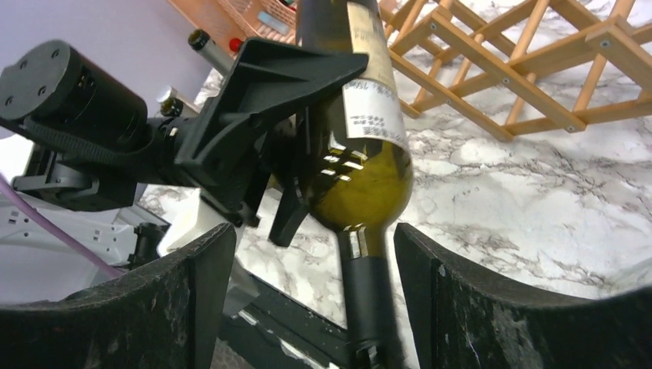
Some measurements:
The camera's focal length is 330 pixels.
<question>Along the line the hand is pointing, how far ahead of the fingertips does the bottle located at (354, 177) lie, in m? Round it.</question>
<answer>0.04 m</answer>
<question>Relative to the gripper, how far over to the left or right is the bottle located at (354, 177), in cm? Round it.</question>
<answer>2 cm right</answer>
